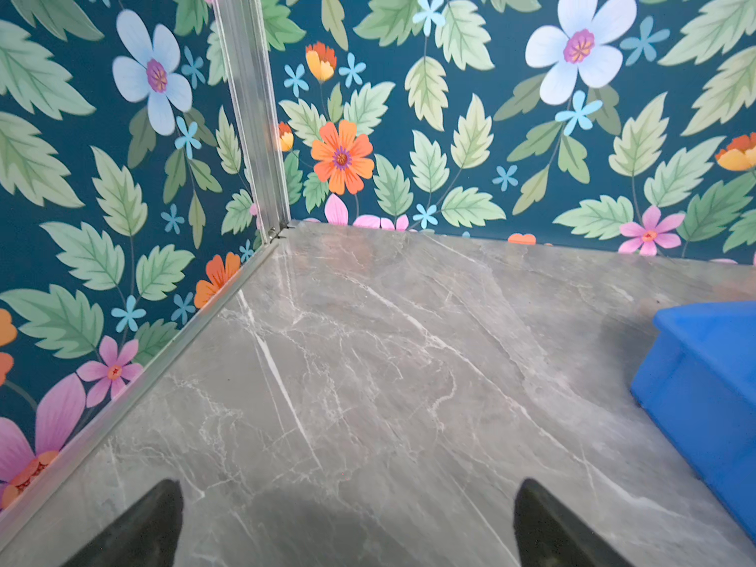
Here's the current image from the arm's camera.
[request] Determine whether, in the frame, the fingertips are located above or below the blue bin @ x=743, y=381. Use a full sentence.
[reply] The fingertips appear below the blue bin @ x=743, y=381 in the frame.
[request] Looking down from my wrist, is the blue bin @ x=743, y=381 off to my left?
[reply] no
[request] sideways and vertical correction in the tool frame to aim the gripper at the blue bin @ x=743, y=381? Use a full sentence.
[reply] The in-plane displacement from the gripper axis to the blue bin @ x=743, y=381 amounts to 19.9 centimeters right and 2.1 centimeters down.
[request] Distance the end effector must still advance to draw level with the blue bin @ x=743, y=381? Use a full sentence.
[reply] To be level with the blue bin @ x=743, y=381, the gripper must still advance 7.3 centimeters.
